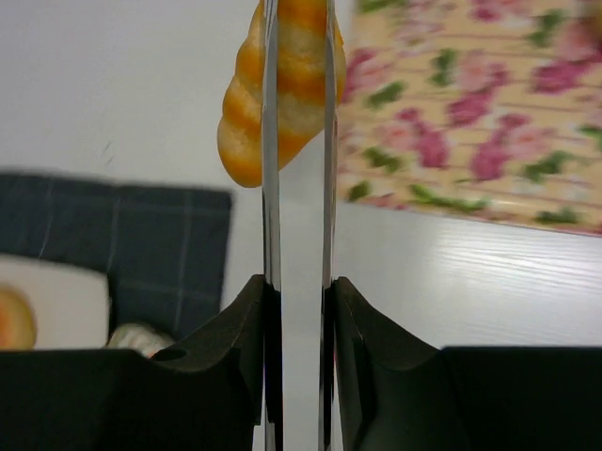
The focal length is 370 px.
Quick sanity check: the floral board near 470,102 more than 80 cm out from the camera?
A) No
B) Yes
A
What's the range from the camera to the ridged croissant roll near 246,102?
A) 77.8 cm
B) 8.5 cm
C) 37.1 cm
D) 17.7 cm
D
what depth is the spot at 395,152 at
A) 53.2 cm
B) 34.0 cm
B
camera to the spot at 448,87 distance pls
A) 33.0 cm
B) 73.1 cm
C) 22.2 cm
D) 49.1 cm
A
Is the spot at 507,401 more in the foreground than the spot at 273,158?
A) Yes
B) No
A
So how far away from us is the spot at 103,257 in this picture?
A) 20.7 cm
B) 29.7 cm
C) 42.5 cm
D) 61.0 cm
C
